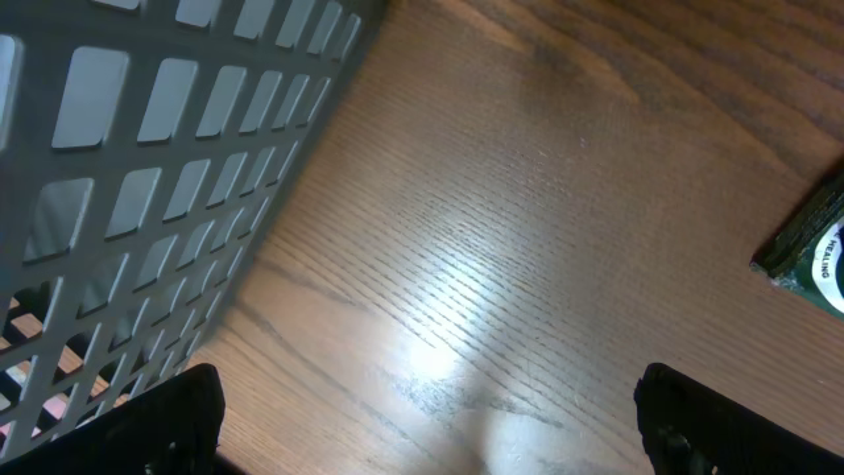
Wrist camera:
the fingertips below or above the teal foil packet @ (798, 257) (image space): below
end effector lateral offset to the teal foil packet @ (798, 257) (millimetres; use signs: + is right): 162
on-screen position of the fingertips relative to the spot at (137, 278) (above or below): below
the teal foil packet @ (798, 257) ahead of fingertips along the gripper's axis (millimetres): 92
